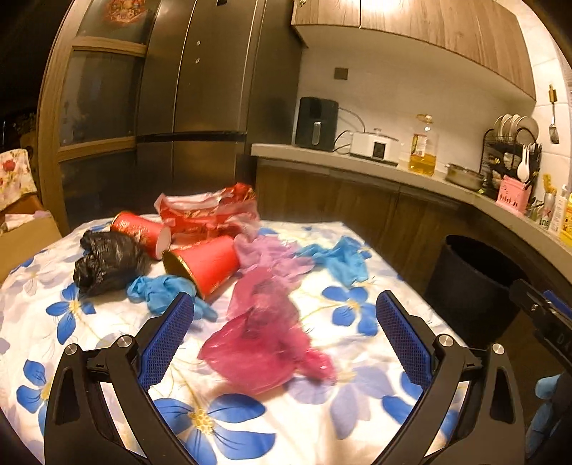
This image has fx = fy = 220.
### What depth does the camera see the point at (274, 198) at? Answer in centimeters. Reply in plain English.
The point at (274, 198) is at a depth of 97.6 centimeters.

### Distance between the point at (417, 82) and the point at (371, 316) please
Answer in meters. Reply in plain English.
Measured point to point, the point at (417, 82) and the point at (371, 316) are 1.492 meters apart.

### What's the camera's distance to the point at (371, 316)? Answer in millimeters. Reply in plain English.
The point at (371, 316) is at a depth of 249 millimeters.

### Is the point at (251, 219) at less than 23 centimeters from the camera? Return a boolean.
false

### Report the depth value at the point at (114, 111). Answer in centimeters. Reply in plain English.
The distance between the lens and the point at (114, 111) is 83.7 centimeters.

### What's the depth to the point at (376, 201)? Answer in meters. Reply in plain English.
The depth of the point at (376, 201) is 0.833 meters.

